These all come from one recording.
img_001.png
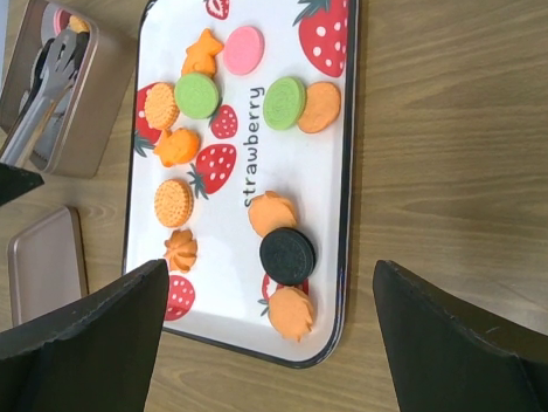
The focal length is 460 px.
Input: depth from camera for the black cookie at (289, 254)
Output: About 35.4 cm.
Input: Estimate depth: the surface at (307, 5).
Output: The surface at (307, 5) sits about 38.0 cm away.
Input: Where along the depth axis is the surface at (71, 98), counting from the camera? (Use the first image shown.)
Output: That's 49.7 cm.
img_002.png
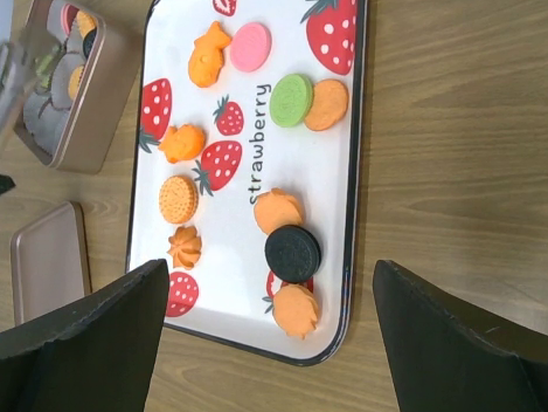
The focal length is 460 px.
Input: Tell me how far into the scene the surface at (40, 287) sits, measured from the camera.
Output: That's 63.3 cm.
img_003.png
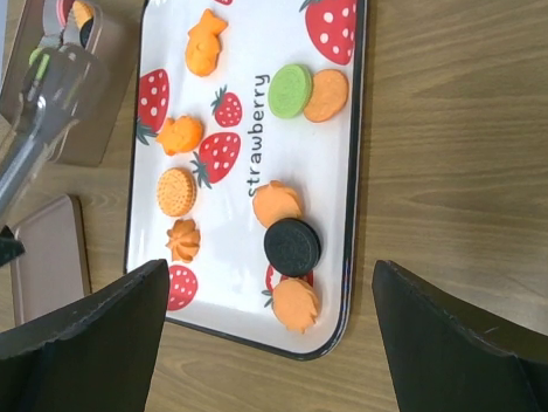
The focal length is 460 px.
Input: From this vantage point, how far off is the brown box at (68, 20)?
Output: The camera is 56.0 cm from the brown box at (68, 20).
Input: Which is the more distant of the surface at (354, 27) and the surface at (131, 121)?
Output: Probably the surface at (131, 121).
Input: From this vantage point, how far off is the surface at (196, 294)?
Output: Close to 43.5 cm.
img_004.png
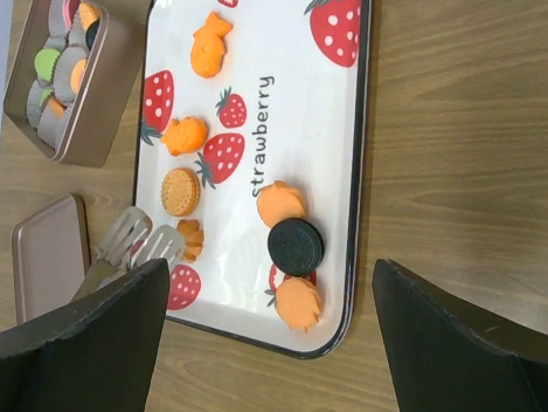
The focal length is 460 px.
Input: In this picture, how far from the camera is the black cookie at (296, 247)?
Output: The camera is 35.2 cm from the black cookie at (296, 247).
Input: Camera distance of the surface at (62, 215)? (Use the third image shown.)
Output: Roughly 59.4 cm.
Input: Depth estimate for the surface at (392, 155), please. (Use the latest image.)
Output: Depth: 33.3 cm.
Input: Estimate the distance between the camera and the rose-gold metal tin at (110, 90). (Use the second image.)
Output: It's 51.5 cm away.
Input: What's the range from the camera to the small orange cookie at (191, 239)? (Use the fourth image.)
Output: About 43.7 cm.
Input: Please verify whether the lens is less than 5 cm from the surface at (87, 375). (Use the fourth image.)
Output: No
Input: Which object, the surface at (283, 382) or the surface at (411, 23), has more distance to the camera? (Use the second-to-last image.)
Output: The surface at (283, 382) lies farther out.
